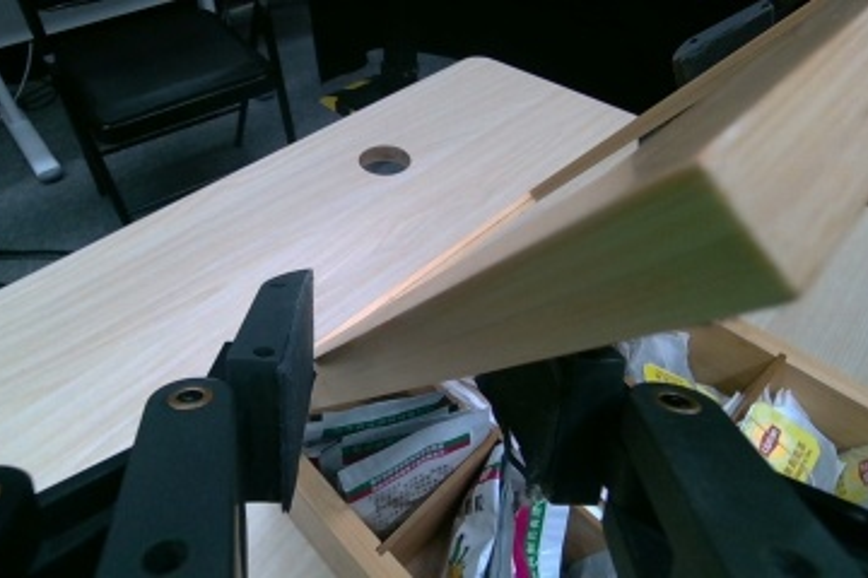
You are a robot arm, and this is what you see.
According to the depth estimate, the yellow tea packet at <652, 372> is 26.4 cm from the camera.
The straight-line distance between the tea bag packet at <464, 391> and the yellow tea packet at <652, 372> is 9.9 cm.
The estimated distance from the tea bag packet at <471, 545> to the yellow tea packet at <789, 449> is 14.6 cm.
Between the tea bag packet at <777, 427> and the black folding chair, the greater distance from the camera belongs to the black folding chair.
